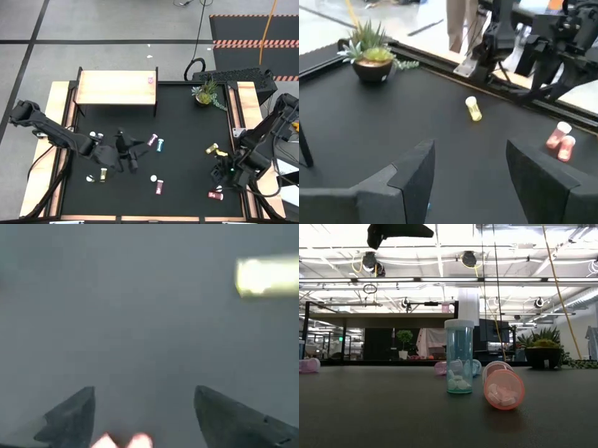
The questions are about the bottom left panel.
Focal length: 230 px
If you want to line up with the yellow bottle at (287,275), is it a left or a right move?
Right

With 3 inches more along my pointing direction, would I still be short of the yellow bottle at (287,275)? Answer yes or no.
Yes

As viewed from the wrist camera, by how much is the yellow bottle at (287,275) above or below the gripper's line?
2 inches up

